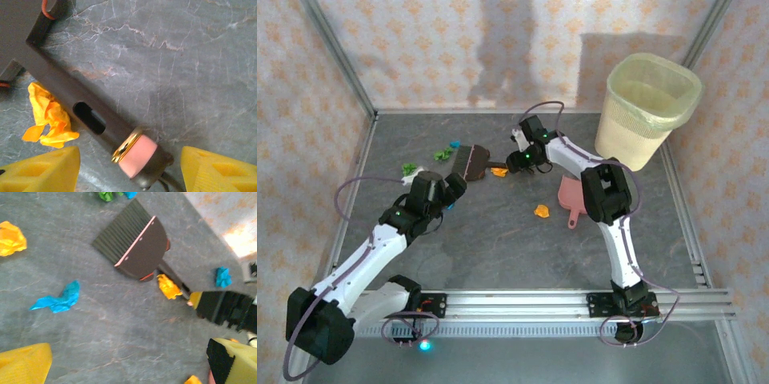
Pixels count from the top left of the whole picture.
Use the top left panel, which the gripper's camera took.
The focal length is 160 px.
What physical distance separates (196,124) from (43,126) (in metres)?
0.113

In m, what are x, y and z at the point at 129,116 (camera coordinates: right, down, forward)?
(0.000, 0.017, 0.122)

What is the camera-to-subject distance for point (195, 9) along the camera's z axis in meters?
0.113

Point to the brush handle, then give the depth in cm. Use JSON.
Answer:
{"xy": [56, 79], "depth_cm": 11.4}

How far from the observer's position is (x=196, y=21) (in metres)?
0.113

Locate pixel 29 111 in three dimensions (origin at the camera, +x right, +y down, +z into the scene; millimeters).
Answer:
(-91, 16, 142)

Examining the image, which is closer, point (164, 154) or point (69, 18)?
point (164, 154)

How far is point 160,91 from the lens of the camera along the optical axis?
0.117 m

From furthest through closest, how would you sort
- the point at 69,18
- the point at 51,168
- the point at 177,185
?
the point at 69,18
the point at 177,185
the point at 51,168

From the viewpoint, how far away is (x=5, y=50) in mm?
127

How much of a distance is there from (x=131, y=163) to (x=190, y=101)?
0.059 metres

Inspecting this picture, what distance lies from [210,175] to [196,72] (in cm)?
7.1

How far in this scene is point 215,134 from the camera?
0.108 metres

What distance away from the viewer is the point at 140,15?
0.400 feet

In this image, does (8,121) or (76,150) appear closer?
(76,150)

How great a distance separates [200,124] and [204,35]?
64mm

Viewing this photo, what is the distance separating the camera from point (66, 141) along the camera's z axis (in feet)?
0.437

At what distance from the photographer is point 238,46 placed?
0.349 feet
